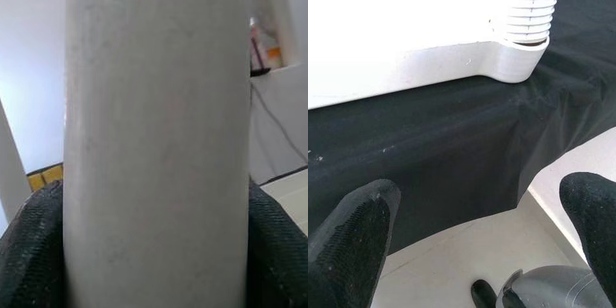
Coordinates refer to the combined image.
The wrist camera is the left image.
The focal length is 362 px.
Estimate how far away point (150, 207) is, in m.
0.06
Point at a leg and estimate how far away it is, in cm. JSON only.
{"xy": [156, 154], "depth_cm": 5.5}
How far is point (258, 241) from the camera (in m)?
0.06
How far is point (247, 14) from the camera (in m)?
0.06
